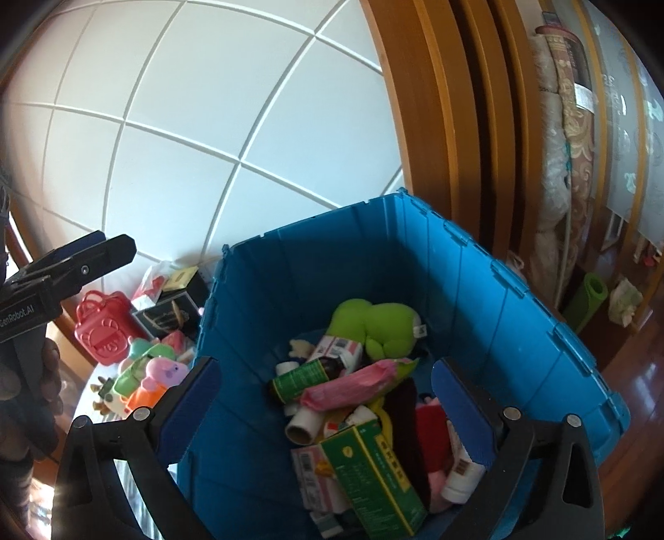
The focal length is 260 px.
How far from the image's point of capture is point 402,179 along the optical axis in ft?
2.490

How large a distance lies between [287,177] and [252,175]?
0.339 feet

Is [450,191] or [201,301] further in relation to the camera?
[201,301]

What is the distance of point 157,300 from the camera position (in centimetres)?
68.1

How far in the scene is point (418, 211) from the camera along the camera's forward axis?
45.4cm

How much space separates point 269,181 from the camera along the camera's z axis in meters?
0.696

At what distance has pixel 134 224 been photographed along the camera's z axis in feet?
2.173

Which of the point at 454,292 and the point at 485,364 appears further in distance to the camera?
the point at 454,292

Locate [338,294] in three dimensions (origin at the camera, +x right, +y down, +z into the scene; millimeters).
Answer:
(28, 28, 657)

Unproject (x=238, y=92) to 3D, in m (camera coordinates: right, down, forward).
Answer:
(-0.242, -0.521, 0.520)

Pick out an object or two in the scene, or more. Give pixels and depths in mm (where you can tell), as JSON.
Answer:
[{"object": "green plush toy", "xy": [374, 324], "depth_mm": 544}, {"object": "green carton", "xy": [374, 478]}, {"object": "pink pig toy", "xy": [164, 372], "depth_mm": 504}, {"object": "pink packet", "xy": [353, 384]}]

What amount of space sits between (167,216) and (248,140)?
35.3 centimetres

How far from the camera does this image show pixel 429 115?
0.538m

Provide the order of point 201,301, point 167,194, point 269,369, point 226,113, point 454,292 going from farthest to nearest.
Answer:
1. point 201,301
2. point 167,194
3. point 226,113
4. point 269,369
5. point 454,292

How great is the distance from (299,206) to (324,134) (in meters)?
0.236

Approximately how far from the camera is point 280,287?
2.013 ft

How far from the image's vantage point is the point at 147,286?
65.6cm

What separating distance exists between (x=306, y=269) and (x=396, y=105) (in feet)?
1.603
